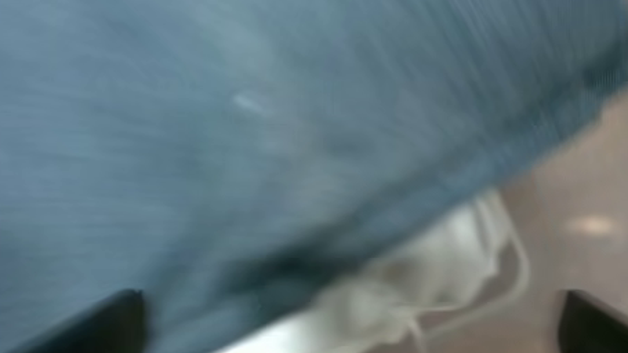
measured distance the surface at (591,265) to the surface at (369,348)	14cm
measured distance the surface at (585,268) to the surface at (625,305)	3cm
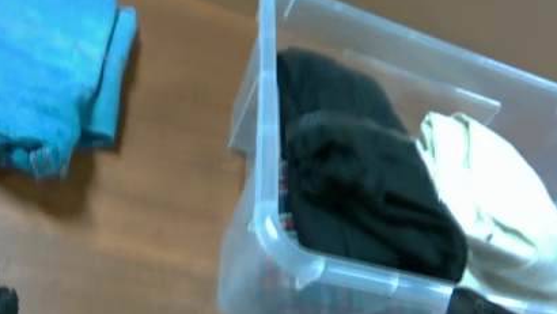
measured distance the surface at (398,64) to the surface at (510,113)	15cm
measured distance the surface at (319,150) to the surface at (294,272)	12cm
